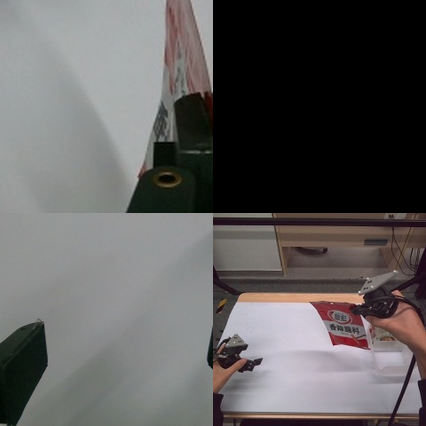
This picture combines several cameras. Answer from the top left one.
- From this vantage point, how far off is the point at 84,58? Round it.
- 17 inches
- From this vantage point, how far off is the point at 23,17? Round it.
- 18 inches
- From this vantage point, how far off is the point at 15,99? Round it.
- 16 inches
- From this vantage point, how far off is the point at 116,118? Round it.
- 16 inches
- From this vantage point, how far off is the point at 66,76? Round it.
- 16 inches
